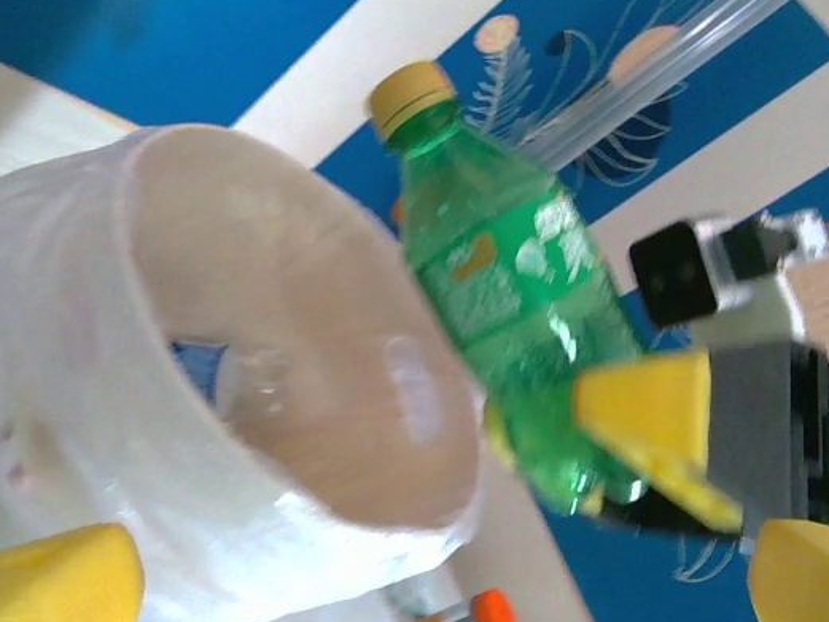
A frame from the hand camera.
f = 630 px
What's the straight-line gap from fingertip to the green bottle? Use a full sentence.
=> The gap from the gripper tips to the green bottle is around 4.7 in.
